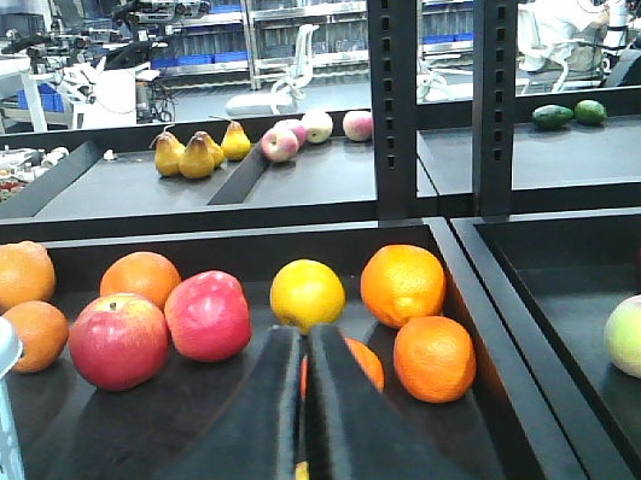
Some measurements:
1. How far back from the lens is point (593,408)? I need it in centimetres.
48.7 centimetres, roughly.
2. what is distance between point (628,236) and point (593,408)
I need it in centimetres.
35.8 centimetres
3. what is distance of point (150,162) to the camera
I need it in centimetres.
It's 145.3 centimetres away.
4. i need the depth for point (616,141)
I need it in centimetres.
131.3 centimetres, roughly.
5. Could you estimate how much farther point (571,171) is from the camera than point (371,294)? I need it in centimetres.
Around 49.1 centimetres, I think.
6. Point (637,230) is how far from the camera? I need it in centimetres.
About 76.6 centimetres from the camera.
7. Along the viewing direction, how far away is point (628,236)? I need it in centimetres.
That's 77.0 centimetres.
